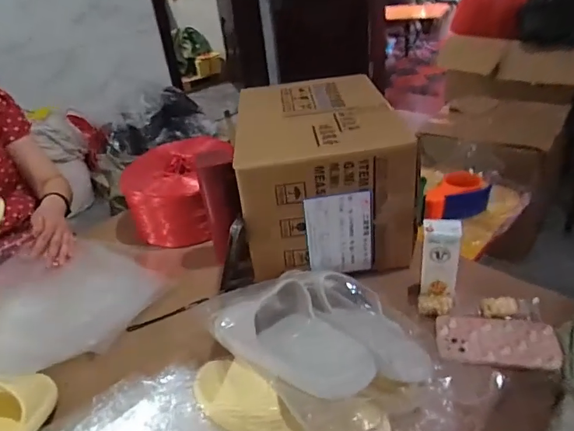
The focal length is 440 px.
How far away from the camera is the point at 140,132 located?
2.333 m

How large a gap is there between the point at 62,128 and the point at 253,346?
1991mm

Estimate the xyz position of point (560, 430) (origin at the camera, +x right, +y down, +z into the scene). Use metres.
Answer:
(0.313, 0.245, 0.505)

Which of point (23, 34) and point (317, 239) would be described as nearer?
point (317, 239)

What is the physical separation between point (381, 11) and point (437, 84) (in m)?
0.533

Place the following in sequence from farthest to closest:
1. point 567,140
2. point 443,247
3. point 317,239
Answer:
point 567,140 → point 317,239 → point 443,247

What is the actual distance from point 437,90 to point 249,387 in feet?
8.074

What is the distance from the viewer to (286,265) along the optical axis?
74.7 centimetres

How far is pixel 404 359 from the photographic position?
1.657ft

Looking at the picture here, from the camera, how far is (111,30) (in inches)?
90.61

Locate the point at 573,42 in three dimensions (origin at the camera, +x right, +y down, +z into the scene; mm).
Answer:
(1005, -607, 1551)

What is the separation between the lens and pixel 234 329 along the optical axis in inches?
22.49

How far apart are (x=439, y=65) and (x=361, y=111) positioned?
1630mm

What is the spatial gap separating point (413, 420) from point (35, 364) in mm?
555

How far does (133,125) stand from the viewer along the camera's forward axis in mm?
2320

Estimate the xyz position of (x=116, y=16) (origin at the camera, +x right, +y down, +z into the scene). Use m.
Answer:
(-0.879, -1.029, 2.282)

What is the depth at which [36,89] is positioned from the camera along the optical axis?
224.4cm

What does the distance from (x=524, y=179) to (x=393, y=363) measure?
100.2 centimetres

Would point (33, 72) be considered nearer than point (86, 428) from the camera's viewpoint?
No

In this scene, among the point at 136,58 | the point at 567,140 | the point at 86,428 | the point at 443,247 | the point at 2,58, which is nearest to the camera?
the point at 86,428

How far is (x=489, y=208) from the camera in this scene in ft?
2.921

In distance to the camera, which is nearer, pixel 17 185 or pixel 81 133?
pixel 17 185

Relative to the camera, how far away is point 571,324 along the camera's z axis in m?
0.602
